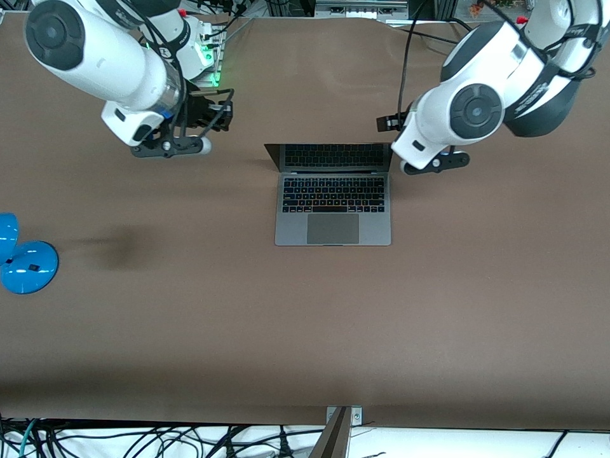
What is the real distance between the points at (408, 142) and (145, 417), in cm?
86.1
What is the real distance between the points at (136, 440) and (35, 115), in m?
0.97
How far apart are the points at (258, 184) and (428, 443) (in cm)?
77.9
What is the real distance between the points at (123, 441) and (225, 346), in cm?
30.0
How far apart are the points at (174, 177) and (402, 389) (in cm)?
82.6
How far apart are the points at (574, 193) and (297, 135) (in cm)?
79.4
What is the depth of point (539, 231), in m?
1.11
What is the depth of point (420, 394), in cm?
97.8
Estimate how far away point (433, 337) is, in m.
1.02
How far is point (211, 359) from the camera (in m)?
1.00
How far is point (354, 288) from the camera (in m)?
1.06
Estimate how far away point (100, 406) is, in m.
0.96
